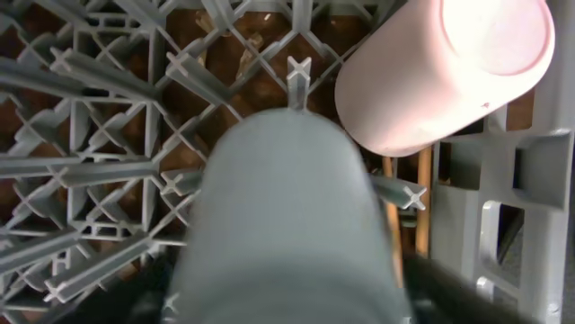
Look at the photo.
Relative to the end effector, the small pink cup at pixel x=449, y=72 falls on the right.
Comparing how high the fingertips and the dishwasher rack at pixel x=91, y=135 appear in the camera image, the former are lower.
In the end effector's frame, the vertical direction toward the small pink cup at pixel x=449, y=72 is up.
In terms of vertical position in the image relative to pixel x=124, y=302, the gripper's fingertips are further up.
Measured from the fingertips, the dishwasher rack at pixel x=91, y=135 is 19.8 centimeters away.
